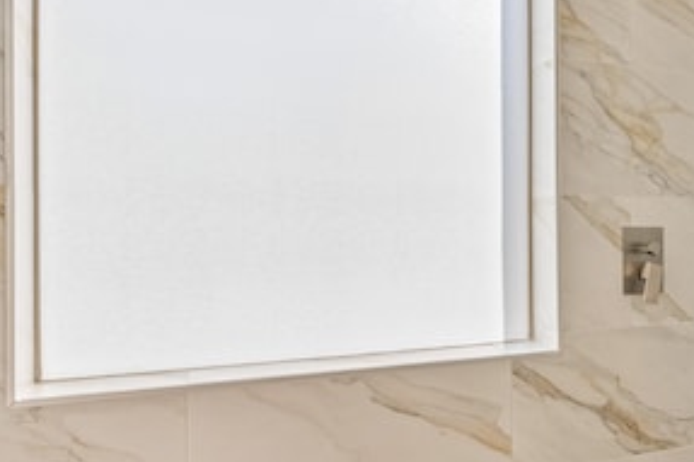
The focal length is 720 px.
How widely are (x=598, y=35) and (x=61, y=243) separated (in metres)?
1.15

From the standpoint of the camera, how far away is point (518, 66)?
1.62 meters

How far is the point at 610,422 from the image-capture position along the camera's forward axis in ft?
5.05

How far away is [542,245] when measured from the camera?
1.55 m

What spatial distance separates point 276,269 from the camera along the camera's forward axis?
1517 mm

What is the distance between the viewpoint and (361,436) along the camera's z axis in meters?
1.41

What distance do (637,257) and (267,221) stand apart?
0.81 m

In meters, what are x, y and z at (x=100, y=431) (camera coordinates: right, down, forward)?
(-0.39, 0.33, 1.32)

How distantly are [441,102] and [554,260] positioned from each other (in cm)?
43

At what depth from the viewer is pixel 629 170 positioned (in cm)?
155

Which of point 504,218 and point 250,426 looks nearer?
point 250,426

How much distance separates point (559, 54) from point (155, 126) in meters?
0.83

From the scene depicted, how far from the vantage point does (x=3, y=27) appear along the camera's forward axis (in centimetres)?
130

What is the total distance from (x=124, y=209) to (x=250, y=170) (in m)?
0.23

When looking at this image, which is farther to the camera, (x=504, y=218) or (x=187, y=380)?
(x=504, y=218)

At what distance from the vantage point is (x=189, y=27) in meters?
1.48

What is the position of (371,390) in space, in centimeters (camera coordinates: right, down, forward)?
(5, 31, 142)

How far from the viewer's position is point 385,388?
4.69 feet

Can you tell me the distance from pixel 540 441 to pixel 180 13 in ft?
3.68

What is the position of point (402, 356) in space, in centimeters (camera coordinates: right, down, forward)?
(12, 26, 151)
